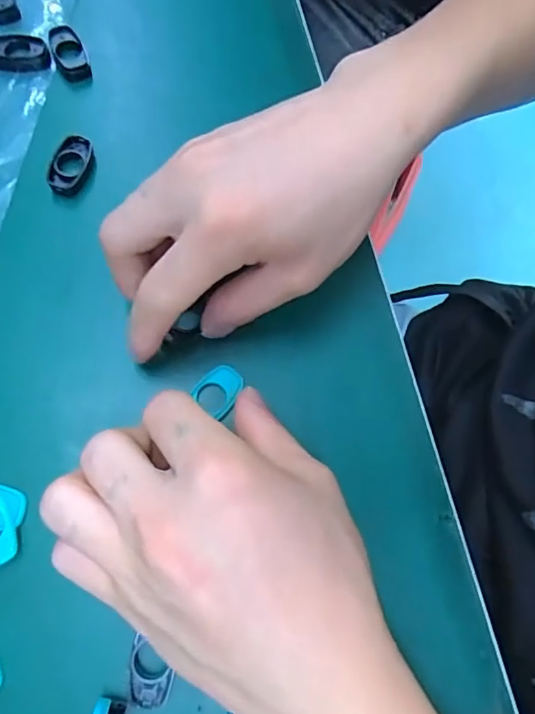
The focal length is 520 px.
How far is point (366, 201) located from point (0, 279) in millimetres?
176

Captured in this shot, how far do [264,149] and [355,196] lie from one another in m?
0.038

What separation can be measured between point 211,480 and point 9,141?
0.224 m

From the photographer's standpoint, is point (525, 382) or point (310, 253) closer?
point (310, 253)

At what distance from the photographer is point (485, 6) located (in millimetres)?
242

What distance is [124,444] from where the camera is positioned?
0.591ft

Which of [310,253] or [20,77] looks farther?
[20,77]

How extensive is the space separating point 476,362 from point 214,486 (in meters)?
0.242

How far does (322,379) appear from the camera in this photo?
262 mm

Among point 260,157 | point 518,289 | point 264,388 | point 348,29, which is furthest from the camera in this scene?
point 348,29

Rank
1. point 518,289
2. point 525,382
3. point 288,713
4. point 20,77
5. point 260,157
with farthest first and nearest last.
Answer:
point 518,289, point 525,382, point 20,77, point 260,157, point 288,713

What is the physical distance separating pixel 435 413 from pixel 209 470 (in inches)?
9.17

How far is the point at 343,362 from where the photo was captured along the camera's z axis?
26.4 centimetres

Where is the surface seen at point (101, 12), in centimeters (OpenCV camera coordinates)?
(-10.2, -21.1, 31.9)

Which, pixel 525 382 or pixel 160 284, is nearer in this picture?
pixel 160 284

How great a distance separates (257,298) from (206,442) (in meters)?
0.076

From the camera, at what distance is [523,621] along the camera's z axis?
0.273 metres

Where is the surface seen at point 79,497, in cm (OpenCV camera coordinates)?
(-6.4, 4.7, 17.5)

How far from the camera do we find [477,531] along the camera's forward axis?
302 mm

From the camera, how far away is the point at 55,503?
0.172 m

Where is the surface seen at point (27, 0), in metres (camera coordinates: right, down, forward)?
(-0.140, -0.208, 0.302)

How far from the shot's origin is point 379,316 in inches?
10.43

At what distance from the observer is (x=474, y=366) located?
13.49 inches
